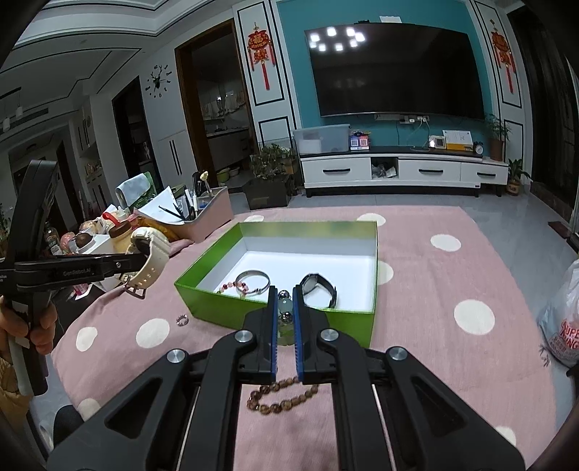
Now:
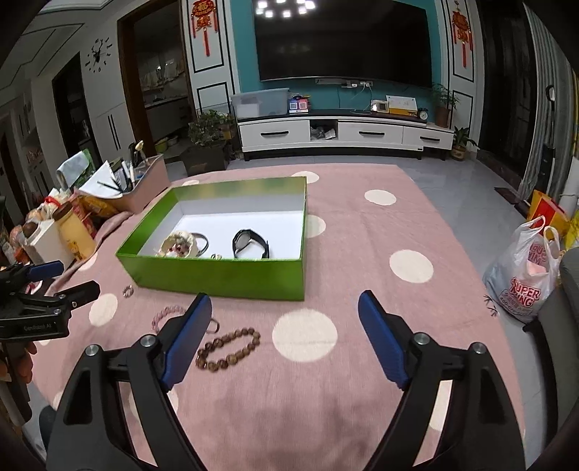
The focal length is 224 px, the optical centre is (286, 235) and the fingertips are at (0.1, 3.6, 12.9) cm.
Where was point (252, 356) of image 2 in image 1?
[308, 403]
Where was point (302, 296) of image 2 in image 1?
[367, 346]
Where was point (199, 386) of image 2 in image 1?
[246, 426]
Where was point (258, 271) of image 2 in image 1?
[328, 320]
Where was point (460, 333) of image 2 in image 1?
[513, 385]
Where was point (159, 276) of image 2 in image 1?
[218, 311]
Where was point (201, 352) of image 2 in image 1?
[254, 394]
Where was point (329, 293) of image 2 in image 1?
[393, 343]
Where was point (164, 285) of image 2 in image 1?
[222, 320]
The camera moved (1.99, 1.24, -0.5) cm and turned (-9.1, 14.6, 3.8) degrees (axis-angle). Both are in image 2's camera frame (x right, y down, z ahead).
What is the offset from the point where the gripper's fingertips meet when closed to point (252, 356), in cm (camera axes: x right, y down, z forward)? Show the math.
Match in image 1: (308, 403)
Lens distortion: too large to triangulate
Estimated depth ≈ 21.6 cm
Right of the camera ≈ -3.7 cm
Down from the camera ≈ 13.2 cm
From the fingertips = (right, down, depth) − fingertips = (-3.7, 13.2, 21.6) − (0.1, 3.6, 12.9) = (-3.8, 9.6, 8.7) cm
Between the fingers? no
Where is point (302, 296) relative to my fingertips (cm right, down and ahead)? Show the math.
Match in image 1: (367, 346)
Lens distortion: too large to triangulate
Estimated depth ≈ 26.3 cm
Right of the camera ≈ 1.9 cm
Down from the camera ≈ 7.4 cm
From the fingertips = (right, down, depth) − fingertips = (1.9, 7.4, 26.3) − (0.1, 3.6, 12.9) = (1.8, 3.8, 13.4) cm
Between the fingers? no
